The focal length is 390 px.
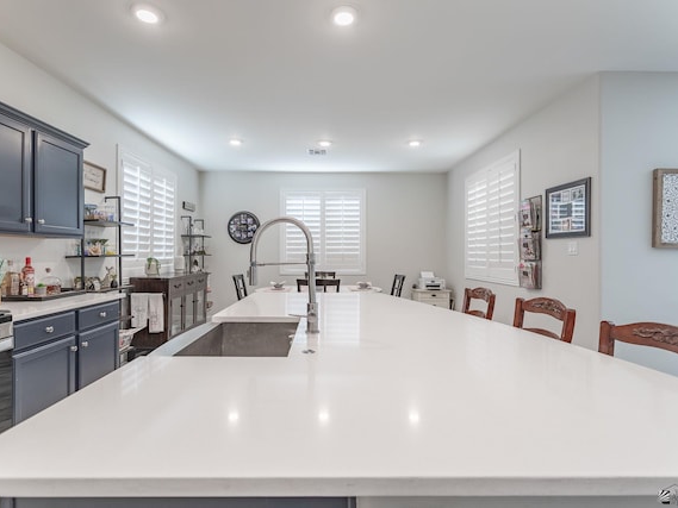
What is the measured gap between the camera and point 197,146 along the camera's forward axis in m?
5.07

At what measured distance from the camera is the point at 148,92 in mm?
3365

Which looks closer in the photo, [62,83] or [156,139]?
[62,83]

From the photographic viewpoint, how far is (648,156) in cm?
305

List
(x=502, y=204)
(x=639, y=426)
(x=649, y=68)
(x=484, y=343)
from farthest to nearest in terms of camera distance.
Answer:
(x=502, y=204)
(x=649, y=68)
(x=484, y=343)
(x=639, y=426)

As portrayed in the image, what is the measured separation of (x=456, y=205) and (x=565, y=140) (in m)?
2.80

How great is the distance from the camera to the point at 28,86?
9.32 feet

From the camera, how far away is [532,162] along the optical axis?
4050 mm

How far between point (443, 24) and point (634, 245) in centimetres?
222

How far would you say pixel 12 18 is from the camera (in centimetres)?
234

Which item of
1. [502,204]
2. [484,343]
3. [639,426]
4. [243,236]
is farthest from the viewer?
[243,236]

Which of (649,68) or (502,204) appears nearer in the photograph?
(649,68)

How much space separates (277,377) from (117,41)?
2693mm

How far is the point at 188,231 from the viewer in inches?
232

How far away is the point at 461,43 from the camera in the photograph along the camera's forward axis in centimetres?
265

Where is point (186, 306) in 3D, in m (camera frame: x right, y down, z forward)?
(-1.88, 0.64, 4.76)

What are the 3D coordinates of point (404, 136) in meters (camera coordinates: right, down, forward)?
(0.78, -1.41, 4.67)

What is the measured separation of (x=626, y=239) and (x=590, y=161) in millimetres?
676

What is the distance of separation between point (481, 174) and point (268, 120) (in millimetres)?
2927

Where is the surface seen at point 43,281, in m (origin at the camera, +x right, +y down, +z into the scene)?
(-2.16, 0.20, 2.81)

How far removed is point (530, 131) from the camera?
407cm

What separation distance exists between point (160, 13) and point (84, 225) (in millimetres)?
1796
